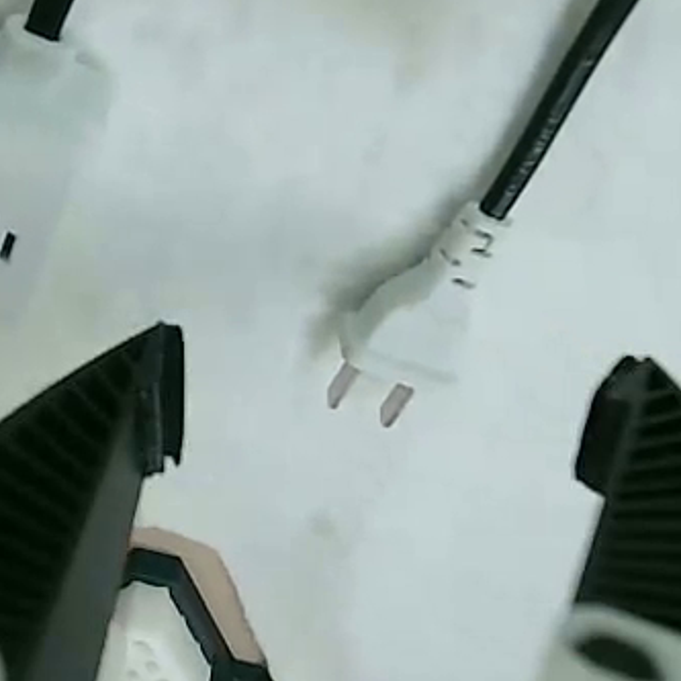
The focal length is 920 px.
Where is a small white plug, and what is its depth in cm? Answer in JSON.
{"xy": [399, 340], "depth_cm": 17.2}
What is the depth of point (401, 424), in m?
0.204
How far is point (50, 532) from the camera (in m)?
0.092
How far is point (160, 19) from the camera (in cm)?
14.7
